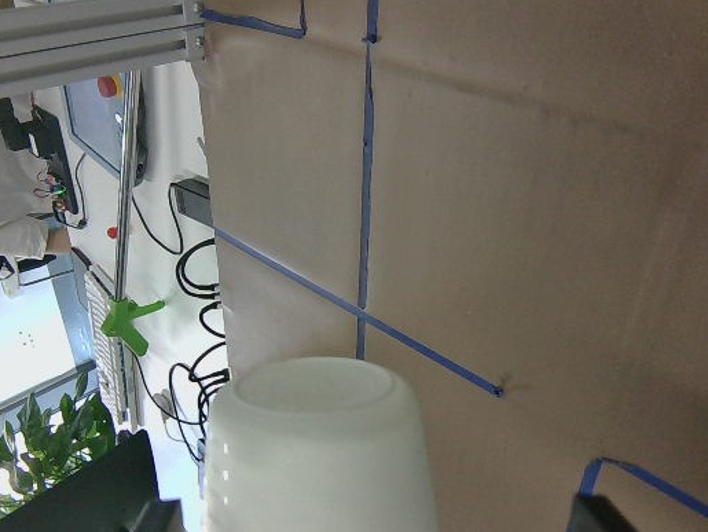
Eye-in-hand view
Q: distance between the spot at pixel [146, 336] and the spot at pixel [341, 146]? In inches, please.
32.4

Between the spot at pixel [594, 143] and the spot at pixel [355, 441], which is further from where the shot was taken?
spot at pixel [594, 143]

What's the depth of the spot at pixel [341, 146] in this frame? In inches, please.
21.6

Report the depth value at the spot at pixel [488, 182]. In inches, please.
18.1

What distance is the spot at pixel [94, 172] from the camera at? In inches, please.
43.5

